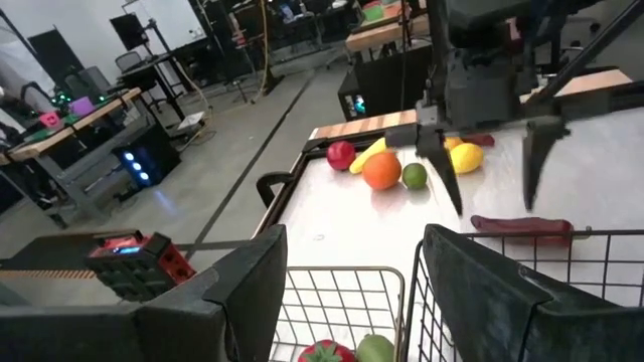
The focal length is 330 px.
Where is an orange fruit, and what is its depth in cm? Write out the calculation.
Position in the image: (380, 171)
Opposite edges: (364, 179), (398, 162)
Size in pixels = sqrt((398 - 364)^2 + (179 - 162)^2) = 38 px
Real size ≈ 7.4 cm
Depth = focal length * real size / size in pixels = 330 * 7.4 / 38 = 64.3 cm
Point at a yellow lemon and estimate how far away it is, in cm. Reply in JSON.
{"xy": [466, 155], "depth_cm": 59.5}
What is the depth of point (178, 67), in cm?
498.3
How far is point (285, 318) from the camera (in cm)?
48.8
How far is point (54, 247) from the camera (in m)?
2.984
